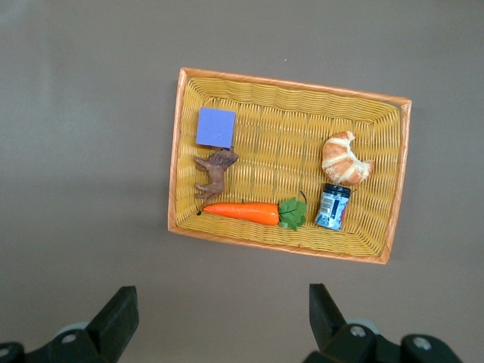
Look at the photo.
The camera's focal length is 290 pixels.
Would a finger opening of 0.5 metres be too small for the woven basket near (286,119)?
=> no
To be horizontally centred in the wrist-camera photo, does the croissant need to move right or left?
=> left
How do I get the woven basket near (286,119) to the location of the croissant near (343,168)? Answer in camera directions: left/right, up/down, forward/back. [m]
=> right 0.093 / down 0.093 / back 0.042
